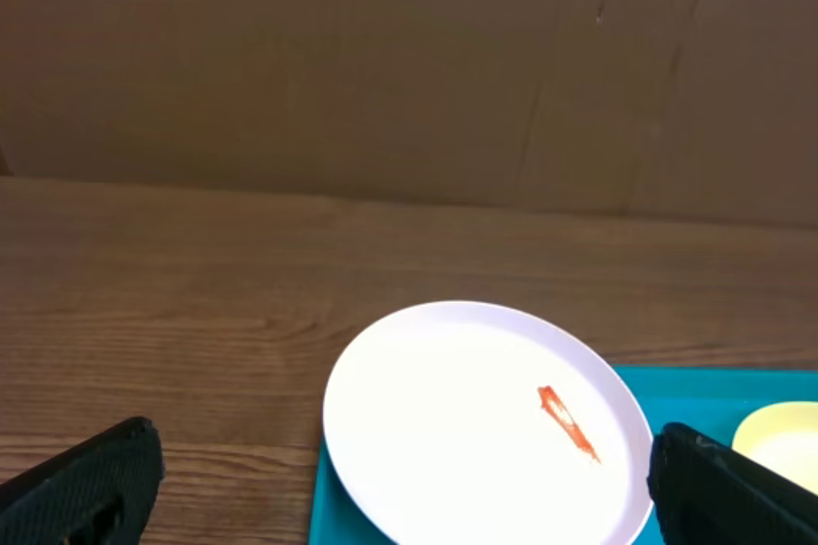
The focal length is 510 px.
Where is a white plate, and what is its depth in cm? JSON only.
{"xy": [464, 469], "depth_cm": 28.1}
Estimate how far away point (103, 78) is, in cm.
54.7
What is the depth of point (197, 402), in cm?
31.8
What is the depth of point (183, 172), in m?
0.606
